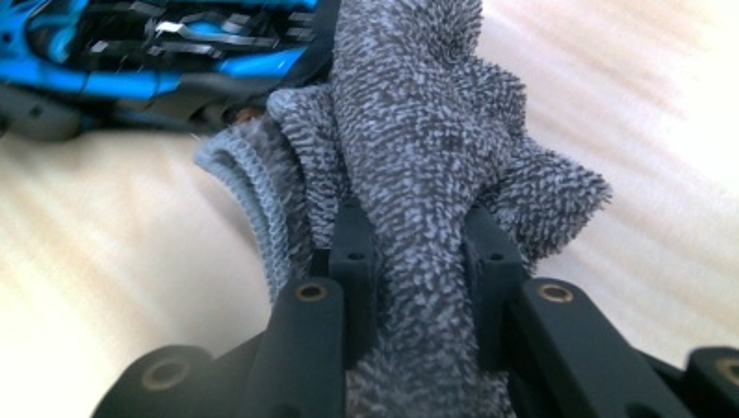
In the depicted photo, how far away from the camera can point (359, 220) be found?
8.6 centimetres

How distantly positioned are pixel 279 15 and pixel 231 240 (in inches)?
3.03

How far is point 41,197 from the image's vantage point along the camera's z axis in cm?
14.5

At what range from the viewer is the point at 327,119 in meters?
0.103

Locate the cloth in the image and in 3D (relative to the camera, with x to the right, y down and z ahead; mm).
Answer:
(426,168), at (12, -9, 86)

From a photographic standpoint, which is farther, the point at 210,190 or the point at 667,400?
the point at 210,190

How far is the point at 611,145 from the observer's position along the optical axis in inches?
5.57

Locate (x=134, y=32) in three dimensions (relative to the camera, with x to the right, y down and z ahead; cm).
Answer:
(-7.7, -5.8, 13.0)

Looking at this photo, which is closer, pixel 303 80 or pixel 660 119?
pixel 303 80

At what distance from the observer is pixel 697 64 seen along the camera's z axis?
15.3 centimetres

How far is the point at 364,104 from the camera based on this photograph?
9.2 cm

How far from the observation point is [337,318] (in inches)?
2.45

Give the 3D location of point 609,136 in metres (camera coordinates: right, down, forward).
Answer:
(0.086, -0.026, 0.143)

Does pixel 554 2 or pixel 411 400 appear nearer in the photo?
pixel 411 400

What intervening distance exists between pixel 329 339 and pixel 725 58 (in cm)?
18.8

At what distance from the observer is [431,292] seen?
0.075m

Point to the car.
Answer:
(156, 38)

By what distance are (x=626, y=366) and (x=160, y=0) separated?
0.513ft
